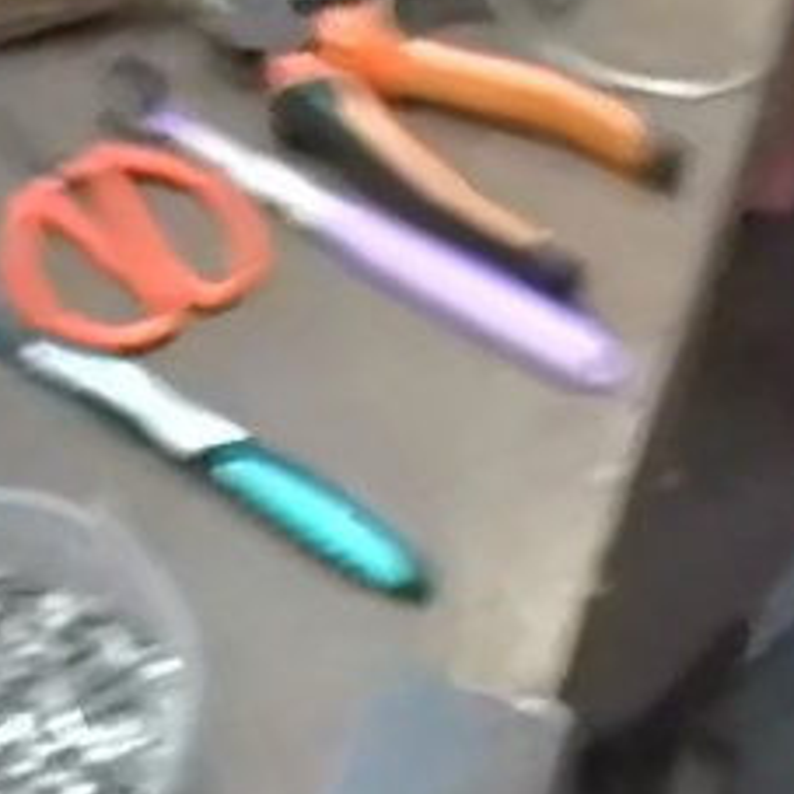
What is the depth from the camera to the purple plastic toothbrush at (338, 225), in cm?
56.2
